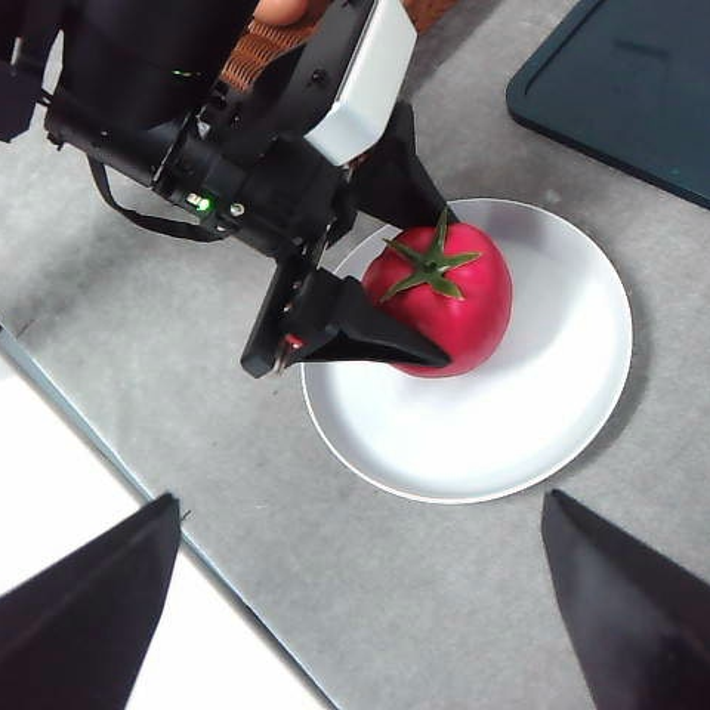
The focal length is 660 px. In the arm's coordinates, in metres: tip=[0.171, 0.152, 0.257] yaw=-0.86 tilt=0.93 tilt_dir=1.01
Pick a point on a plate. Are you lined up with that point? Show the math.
Plate: pixel (482, 435)
Where the gripper would land if lowered straight down: (538, 639)
Offset right in the image ≈ -0.016 m
Offset up in the image ≈ 0.099 m
Image right, in the arm's axes = (cos(yaw), sin(yaw)) = (cos(-0.86), sin(-0.86)) = (0.652, -0.758)
Image up, in the arm's axes = (-sin(yaw), cos(yaw)) = (0.758, 0.652)
Move = offset right × image right + offset up × image up = -0.016 × (0.652, -0.758) + 0.099 × (0.758, 0.652) = (0.065, 0.077) m
New position = tip + move = (0.171, 0.152) + (0.065, 0.077) = (0.236, 0.229) m
Distance to move = √(0.065² + 0.077²) = 0.101 m
Lined up (within 0.02 m)? 0.101 ≥ 0.02, so no
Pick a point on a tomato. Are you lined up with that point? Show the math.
Tomato: pixel (440, 280)
Where the gripper would land if lowered straight down: (538, 639)
Offset right in the image ≈ -0.016 m
Offset up in the image ≈ 0.148 m
Image right, in the arm's axes = (cos(yaw), sin(yaw)) = (cos(-0.86), sin(-0.86)) = (0.652, -0.758)
Image up, in the arm's axes = (-sin(yaw), cos(yaw)) = (0.758, 0.652)
Move = offset right × image right + offset up × image up = -0.016 × (0.652, -0.758) + 0.148 × (0.758, 0.652) = (0.102, 0.109) m
New position = tip + move = (0.171, 0.152) + (0.102, 0.109) = (0.273, 0.261) m
Distance to move = √(0.102² + 0.109²) = 0.149 m
Lined up (within 0.02 m)? 0.149 ≥ 0.02, so no
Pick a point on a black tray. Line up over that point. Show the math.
Black tray: pixel (695, 95)
Where the gripper would land if lowered straight down: (538, 639)
Offset right in the image ≈ 0.127 m
Offset up in the image ≈ 0.292 m
Image right, in the arm's axes = (cos(yaw), sin(yaw)) = (cos(-0.86), sin(-0.86)) = (0.652, -0.758)
Image up, in the arm's axes = (-sin(yaw), cos(yaw)) = (0.758, 0.652)
Move = offset right × image right + offset up × image up = 0.127 × (0.652, -0.758) + 0.292 × (0.758, 0.652) = (0.304, 0.094) m
New position = tip + move = (0.171, 0.152) + (0.304, 0.094) = (0.475, 0.246) m
Distance to move = √(0.304² + 0.094²) = 0.318 m
Lined up before the move (within 0.02 m)? 0.318 ≥ 0.02, so no
